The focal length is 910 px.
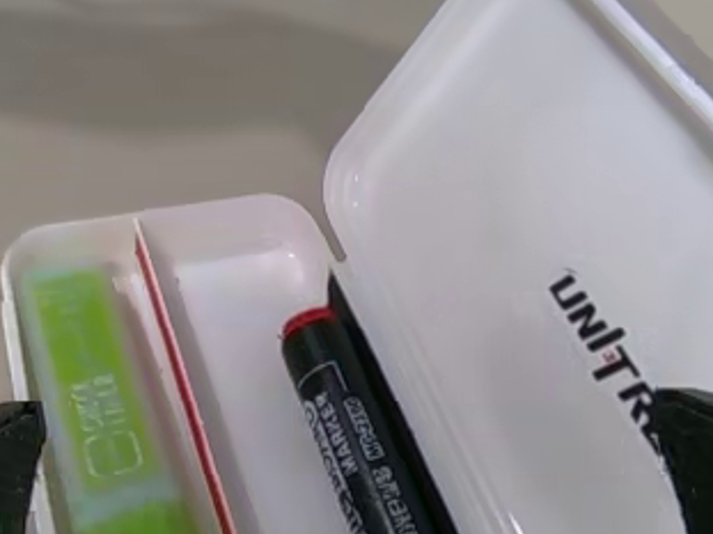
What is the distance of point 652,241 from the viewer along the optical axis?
176 millimetres

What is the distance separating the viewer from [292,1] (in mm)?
360

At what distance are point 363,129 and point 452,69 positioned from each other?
29mm

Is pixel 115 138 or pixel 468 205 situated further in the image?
pixel 115 138

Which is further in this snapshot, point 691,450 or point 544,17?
point 544,17

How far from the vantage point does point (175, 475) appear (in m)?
0.191

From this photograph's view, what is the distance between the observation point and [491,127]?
0.211 metres

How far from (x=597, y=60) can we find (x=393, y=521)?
10.3cm

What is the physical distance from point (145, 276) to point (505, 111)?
9.6 cm

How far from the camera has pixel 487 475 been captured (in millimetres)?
193

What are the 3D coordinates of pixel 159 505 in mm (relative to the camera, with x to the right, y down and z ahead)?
(-40, 49, 179)

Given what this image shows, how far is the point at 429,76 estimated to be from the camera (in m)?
0.226

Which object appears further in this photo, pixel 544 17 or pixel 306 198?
pixel 306 198

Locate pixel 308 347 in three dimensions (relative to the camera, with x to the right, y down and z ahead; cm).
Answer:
(-1.1, 1.9, 21.2)

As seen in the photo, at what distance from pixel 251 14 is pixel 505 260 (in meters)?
0.188

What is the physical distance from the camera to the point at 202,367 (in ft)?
0.727

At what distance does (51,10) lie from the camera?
0.325 meters

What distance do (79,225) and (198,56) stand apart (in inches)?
4.72

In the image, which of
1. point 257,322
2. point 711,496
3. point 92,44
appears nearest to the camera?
point 711,496

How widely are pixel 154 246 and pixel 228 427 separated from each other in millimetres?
54

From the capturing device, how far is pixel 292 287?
0.243 meters

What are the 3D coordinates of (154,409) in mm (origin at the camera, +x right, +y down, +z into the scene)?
(-45, 32, 199)

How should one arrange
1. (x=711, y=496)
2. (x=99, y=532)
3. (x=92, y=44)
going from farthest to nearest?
1. (x=92, y=44)
2. (x=99, y=532)
3. (x=711, y=496)
